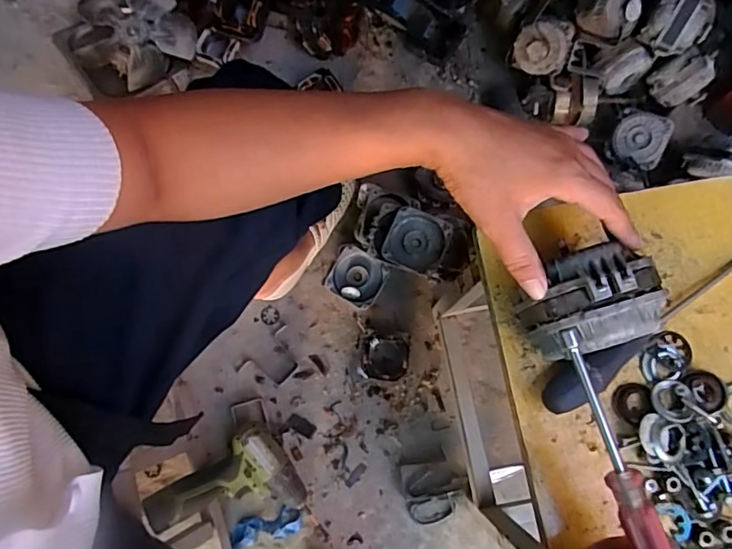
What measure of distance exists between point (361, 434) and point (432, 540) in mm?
185

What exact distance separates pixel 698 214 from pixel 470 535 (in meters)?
0.57

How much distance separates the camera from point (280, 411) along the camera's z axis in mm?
834

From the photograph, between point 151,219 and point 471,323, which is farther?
point 471,323

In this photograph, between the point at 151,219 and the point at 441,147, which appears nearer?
the point at 441,147

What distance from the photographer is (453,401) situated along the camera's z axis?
849 millimetres

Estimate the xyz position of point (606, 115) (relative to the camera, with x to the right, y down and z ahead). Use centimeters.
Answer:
(39.3, -26.0, 90.8)

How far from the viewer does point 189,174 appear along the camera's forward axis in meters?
0.35

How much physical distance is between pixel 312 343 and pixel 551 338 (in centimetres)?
53.0

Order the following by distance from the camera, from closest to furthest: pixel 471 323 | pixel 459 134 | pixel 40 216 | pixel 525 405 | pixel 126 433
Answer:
pixel 40 216, pixel 459 134, pixel 525 405, pixel 126 433, pixel 471 323

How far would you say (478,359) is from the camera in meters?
0.87

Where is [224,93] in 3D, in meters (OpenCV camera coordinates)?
(-0.093, -0.118, 0.358)

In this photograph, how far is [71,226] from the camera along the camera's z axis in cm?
29.9

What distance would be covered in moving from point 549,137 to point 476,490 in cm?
54.9

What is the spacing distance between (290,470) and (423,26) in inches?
28.10

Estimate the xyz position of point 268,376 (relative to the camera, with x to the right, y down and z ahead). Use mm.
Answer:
(-151, 158, 845)

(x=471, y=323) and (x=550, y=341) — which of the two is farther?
(x=471, y=323)

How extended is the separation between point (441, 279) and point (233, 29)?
52.6 cm

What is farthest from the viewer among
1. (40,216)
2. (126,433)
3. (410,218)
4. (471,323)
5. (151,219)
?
(471,323)

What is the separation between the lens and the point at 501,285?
1.469 feet

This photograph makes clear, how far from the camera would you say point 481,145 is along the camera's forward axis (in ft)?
1.12

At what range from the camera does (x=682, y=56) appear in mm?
831

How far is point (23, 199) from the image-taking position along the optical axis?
264 mm
